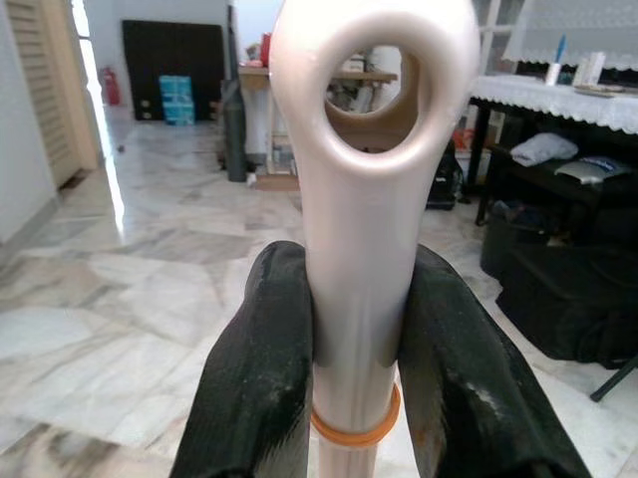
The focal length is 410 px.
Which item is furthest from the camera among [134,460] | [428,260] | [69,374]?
[69,374]

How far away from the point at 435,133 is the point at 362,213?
1.6 cm

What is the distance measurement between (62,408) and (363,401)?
3.872ft

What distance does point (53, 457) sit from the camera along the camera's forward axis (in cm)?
89.3

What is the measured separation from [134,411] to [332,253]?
1.129 m

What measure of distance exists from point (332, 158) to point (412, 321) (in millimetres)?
38

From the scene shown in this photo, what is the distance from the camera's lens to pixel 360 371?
87mm

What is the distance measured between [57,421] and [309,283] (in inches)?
46.20

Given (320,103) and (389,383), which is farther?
(389,383)

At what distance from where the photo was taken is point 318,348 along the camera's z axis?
0.086 m

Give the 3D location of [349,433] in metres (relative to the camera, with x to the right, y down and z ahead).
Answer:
(0.006, 0.049, 0.102)

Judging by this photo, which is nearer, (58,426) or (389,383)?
(389,383)

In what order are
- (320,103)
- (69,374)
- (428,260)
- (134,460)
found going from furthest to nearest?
(69,374), (134,460), (428,260), (320,103)

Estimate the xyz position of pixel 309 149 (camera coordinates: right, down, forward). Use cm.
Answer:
(-0.2, -1.3, 6.1)

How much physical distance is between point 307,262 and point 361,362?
2.5 cm

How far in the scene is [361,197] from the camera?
62mm

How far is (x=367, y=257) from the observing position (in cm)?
6.9

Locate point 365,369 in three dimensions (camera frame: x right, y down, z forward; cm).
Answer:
(0.8, 2.8, 8.7)

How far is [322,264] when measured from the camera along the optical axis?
7.2cm

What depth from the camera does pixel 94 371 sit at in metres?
1.103

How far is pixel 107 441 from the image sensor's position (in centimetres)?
92.8

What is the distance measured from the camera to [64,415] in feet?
3.213
